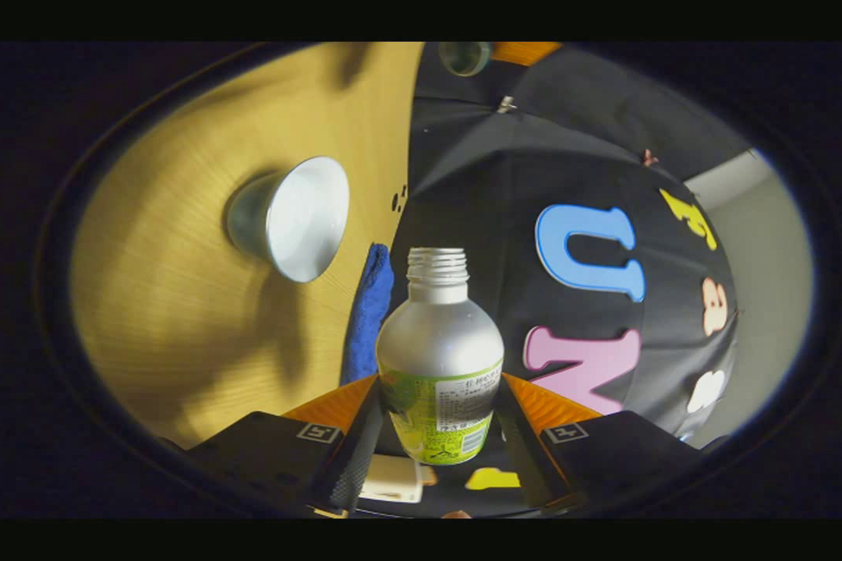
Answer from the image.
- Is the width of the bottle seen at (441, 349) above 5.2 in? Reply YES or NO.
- NO.
